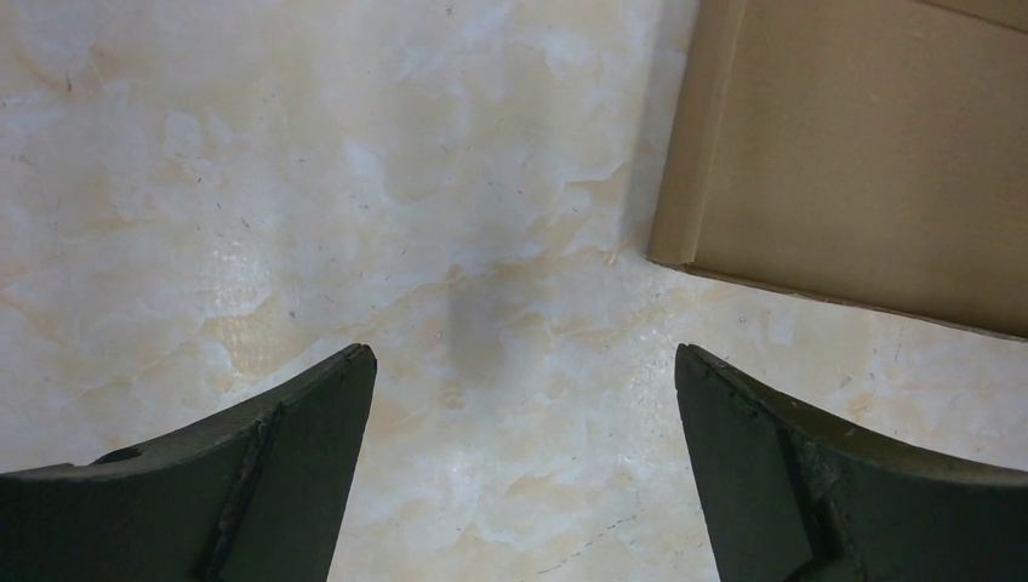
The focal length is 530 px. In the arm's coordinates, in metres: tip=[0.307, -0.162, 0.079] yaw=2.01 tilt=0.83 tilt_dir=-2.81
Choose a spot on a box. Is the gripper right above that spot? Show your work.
Box: pixel (844, 190)
Spot straight below the gripper: (504, 331)
Error right in the image ≈ 0.146 m
Error up in the image ≈ 0.059 m
Image right, in the arm's axes = (cos(yaw), sin(yaw)) = (cos(2.01), sin(2.01)) = (-0.425, 0.905)
Image up, in the arm's axes = (-sin(yaw), cos(yaw)) = (-0.905, -0.425)
Move = error right × image right + error up × image up = 0.146 × (-0.425, 0.905) + 0.059 × (-0.905, -0.425) = (-0.115, 0.107) m
New position = tip + move = (0.307, -0.162) + (-0.115, 0.107) = (0.192, -0.055) m
Distance to move = √((-0.115)² + 0.107²) = 0.157 m
Lined up (within 0.02 m)? 0.157 ≥ 0.02, so no
